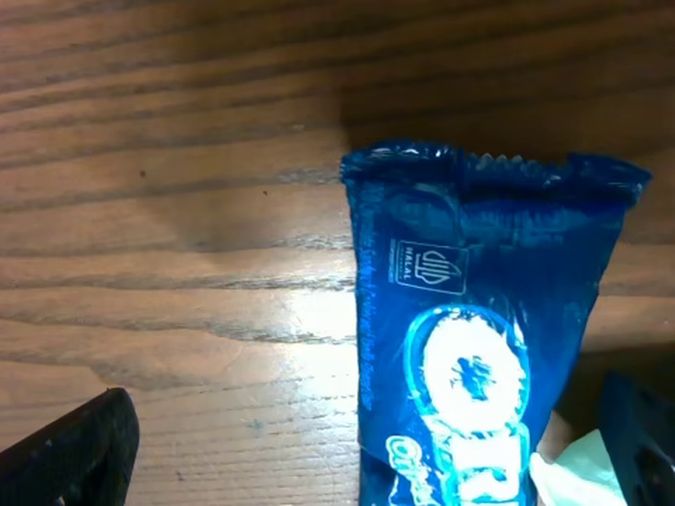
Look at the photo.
Operator: tool tip to the packet at 474,350, distance please
Robot: about 3.0 cm
